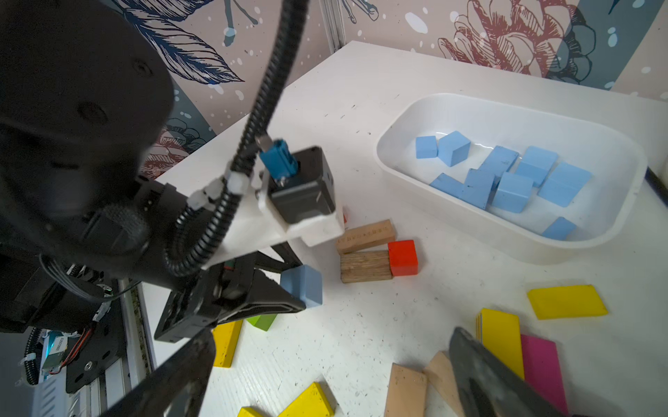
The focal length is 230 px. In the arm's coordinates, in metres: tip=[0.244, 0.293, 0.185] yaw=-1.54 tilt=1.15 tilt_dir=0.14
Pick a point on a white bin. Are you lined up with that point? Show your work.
White bin: at (398, 137)
Spot straight below the gripper: (373, 380)
Gap right in the image ≈ 0.069 m
Gap up in the image ≈ 0.281 m
Image right, in the arm's axes = (cos(yaw), sin(yaw)) = (cos(-1.54), sin(-1.54)) = (0.031, -1.000)
Image up, in the arm's axes = (-sin(yaw), cos(yaw)) = (1.000, 0.031)
Move = gap right × image right + gap up × image up = 0.069 × (0.031, -1.000) + 0.281 × (1.000, 0.031) = (0.283, -0.060) m
Target = tip + move = (0.244, 0.293) + (0.283, -0.060) = (0.527, 0.233) m
Distance to move = √(0.283² + (-0.060)²) = 0.289 m
Lined up (within 0.02 m)? 0.289 ≥ 0.02, so no
